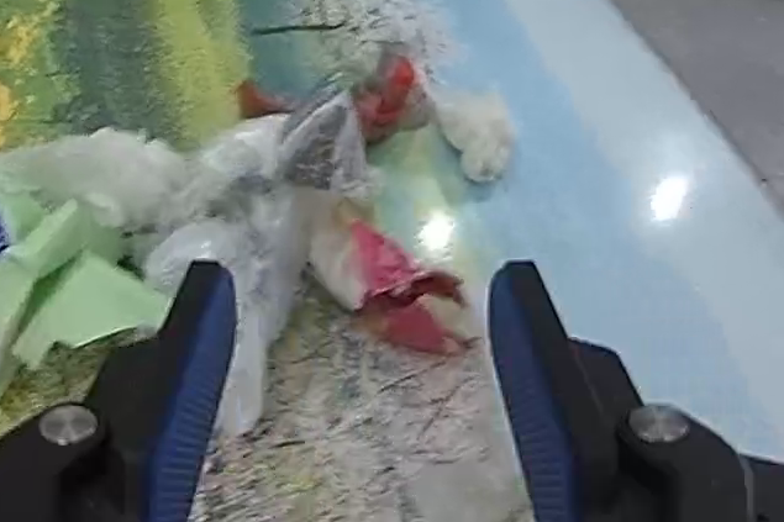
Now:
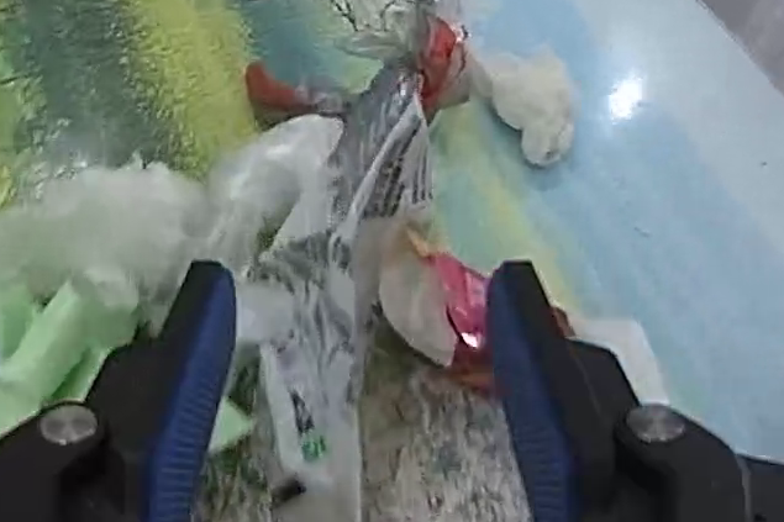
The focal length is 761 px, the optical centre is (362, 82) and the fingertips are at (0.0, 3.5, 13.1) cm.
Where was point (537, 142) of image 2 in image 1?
[473, 161]
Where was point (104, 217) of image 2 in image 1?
[107, 162]
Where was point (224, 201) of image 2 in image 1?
[200, 168]
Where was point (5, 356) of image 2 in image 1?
[18, 240]
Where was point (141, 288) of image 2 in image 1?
[128, 216]
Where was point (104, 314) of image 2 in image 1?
[96, 227]
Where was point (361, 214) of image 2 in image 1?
[288, 175]
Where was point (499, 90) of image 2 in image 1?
[446, 117]
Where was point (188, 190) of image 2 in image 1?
[173, 158]
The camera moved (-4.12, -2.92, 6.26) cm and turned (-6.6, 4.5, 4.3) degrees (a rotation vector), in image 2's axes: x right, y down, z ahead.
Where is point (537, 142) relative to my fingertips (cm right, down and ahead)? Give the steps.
Match in image 1: (473, 161)
Lens distortion: small
Without the rotation = (473, 161) rotated by (6.6, -4.5, -4.3) degrees = (414, 67)
Disparity in x = 414 - 537 = -123 px
Pixels from centre = 414 - 362 = 52 px
Depth = (focal length * move right - pixels from centre * move ahead) / disparity = (761 * (-4.12) - 52 * 6.26) / (-123) = (-3135.32 - 325.52) / (-123) = -3460.84 / (-123) = 28.1 cm
Right of the camera = (x - centre x) * depth / focal length = (537 - 362) * 28.1 / 761 = 6.5 cm
Down from the camera = (y - centre y) * depth / focal length = (142 - 82) * 28.1 / 761 = 2.2 cm
From the fingertips = (right, down, depth) - fingertips = (6.5, 2.2, 28.1) - (0.0, 3.5, 13.1) = (6.5, -1.3, 15.0) cm
Between the fingers? no
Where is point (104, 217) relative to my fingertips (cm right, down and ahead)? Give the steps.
Match in image 1: (107, 162)
Lens distortion: small
Without the rotation = (107, 162) rotated by (6.6, -4.5, -4.3) degrees = (44, 97)
Disparity in y = 97 - 217 = -120 px
Pixels from centre = 97 - 82 = 15 px
Depth = (focal length * move down - pixels from centre * move ahead) / disparity = (761 * (-2.92) - 15 * 6.26) / (-120) = (-2222.12 - 93.9) / (-120) = -2316.02 / (-120) = 19.3 cm
Right of the camera: about -6.9 cm
Down from the camera: about 3.6 cm
From the fingertips = (right, down, depth) - fingertips = (-6.9, 3.6, 19.3) - (0.0, 3.5, 13.1) = (-6.9, 0.1, 6.2) cm
Between the fingers? no
